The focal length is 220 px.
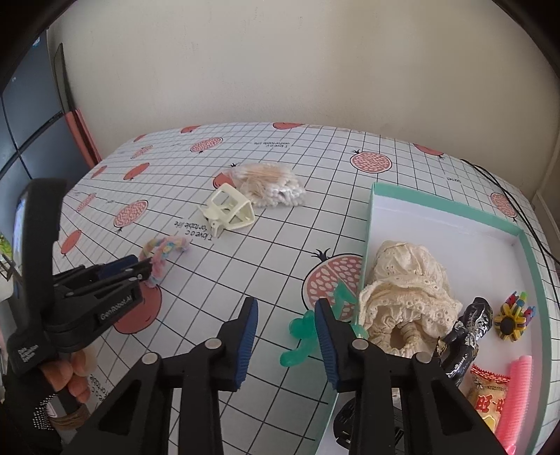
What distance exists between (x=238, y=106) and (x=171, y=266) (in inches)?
18.69

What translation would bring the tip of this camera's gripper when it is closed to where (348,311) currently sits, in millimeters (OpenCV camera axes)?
(49, 13, 27)

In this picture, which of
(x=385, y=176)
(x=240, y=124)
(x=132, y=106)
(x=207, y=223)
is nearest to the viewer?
(x=207, y=223)

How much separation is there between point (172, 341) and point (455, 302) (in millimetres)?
215

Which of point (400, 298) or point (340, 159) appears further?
point (340, 159)

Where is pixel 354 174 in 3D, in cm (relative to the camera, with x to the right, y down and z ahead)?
(9.5, -9.7, 26.8)

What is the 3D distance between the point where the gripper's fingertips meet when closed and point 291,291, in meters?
0.044

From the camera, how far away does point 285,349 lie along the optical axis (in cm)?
14.4

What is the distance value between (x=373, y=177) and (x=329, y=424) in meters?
0.275

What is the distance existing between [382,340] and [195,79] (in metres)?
0.698

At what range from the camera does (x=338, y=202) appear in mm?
235

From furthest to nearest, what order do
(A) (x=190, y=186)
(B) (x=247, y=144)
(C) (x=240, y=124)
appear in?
(C) (x=240, y=124) → (B) (x=247, y=144) → (A) (x=190, y=186)

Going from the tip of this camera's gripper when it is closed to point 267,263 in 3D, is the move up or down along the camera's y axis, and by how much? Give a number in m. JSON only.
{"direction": "up", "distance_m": 0.021}

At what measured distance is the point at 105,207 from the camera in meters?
0.309

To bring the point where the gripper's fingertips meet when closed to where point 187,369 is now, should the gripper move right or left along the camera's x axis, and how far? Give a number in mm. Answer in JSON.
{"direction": "left", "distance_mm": 34}

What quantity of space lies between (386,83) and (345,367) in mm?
474

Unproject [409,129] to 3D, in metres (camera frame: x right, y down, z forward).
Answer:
(0.267, -0.249, 0.350)

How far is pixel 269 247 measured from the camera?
0.204 metres

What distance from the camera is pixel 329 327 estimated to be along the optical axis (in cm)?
8.8

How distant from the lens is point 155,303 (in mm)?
175

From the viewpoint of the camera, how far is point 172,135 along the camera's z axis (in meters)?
0.490

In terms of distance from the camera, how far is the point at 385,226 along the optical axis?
201 millimetres

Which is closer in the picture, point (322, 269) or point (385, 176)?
point (322, 269)

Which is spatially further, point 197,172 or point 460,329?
point 197,172

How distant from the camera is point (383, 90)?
0.315 meters

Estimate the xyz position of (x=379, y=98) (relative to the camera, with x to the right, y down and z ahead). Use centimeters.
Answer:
(19.6, -30.5, 33.2)

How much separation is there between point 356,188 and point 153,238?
26.0cm
